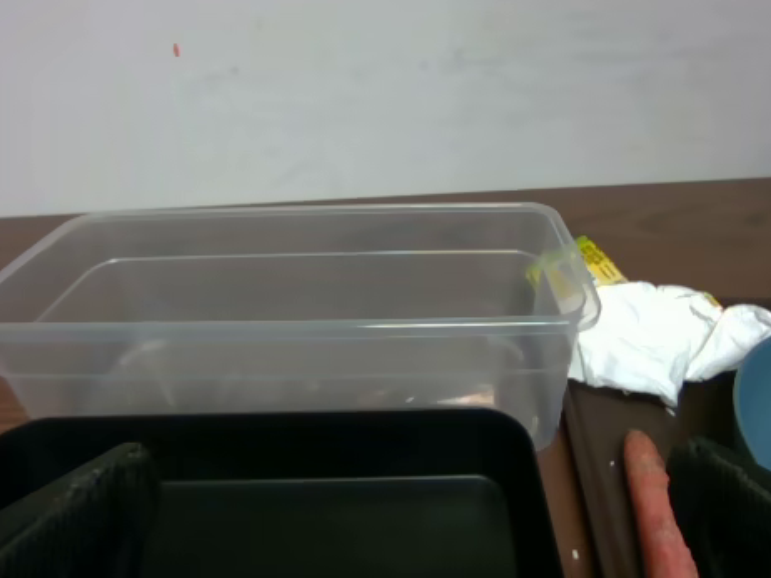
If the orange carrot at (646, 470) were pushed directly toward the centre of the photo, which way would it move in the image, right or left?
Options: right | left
left
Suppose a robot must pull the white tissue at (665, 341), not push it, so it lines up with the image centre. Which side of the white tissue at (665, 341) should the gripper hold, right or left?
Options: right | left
left
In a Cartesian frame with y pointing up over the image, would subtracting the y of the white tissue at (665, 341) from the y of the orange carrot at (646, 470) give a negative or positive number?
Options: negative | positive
negative
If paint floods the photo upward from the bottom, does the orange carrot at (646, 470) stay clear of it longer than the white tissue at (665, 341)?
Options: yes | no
no
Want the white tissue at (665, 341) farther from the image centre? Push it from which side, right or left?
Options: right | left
left
